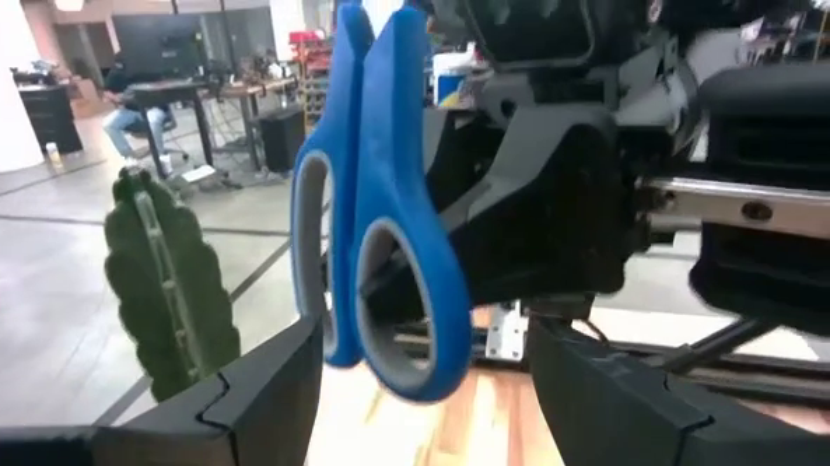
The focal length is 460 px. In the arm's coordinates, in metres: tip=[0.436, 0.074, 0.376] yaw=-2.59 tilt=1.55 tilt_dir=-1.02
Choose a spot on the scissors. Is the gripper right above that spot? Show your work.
Scissors: pixel (361, 149)
Spot straight below the gripper: (427, 335)
Gap right in the image ≈ -0.014 m
Gap up in the image ≈ 0.012 m
Image right, in the arm's axes = (cos(yaw), sin(yaw)) = (cos(-2.59), sin(-2.59)) = (-0.852, -0.524)
Image up, in the arm's axes = (-sin(yaw), cos(yaw)) = (0.524, -0.852)
Move = gap right × image right + gap up × image up = -0.014 × (-0.852, -0.524) + 0.012 × (0.524, -0.852) = (0.018, -0.003) m
New position = tip + move = (0.436, 0.074) + (0.018, -0.003) = (0.454, 0.071) m
Distance to move = √(0.018² + (-0.003)²) = 0.018 m
Lined up (within 0.02 m)? 0.018 < 0.02, so yes
